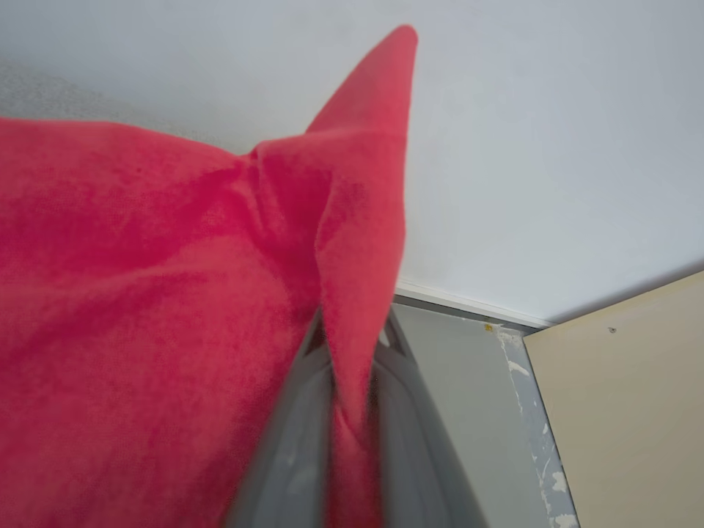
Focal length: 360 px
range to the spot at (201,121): 34.3 centimetres
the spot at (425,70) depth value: 32.2 centimetres
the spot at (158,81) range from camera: 30.3 centimetres
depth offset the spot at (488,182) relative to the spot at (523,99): 9.5 centimetres
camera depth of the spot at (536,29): 30.0 centimetres
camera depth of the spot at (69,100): 30.5 centimetres
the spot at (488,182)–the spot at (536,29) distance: 18.5 centimetres
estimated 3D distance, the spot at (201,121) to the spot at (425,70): 21.4 centimetres
